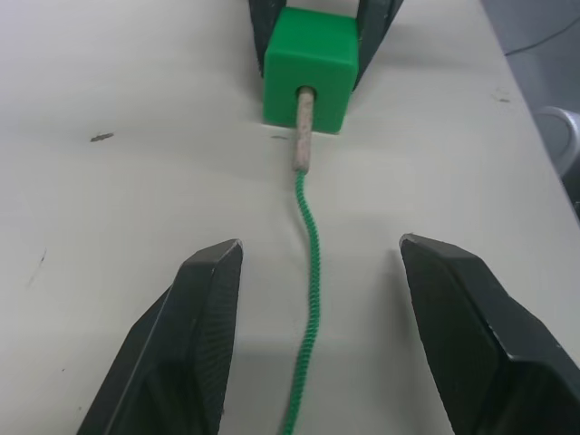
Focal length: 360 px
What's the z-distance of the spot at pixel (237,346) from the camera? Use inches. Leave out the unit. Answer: 4
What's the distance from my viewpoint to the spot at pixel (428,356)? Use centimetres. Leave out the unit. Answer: 8
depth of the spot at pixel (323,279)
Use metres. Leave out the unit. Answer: 0.10
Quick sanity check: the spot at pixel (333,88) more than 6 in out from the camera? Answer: No.
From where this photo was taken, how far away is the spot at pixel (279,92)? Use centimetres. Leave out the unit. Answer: 12
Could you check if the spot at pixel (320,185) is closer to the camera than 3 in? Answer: No.
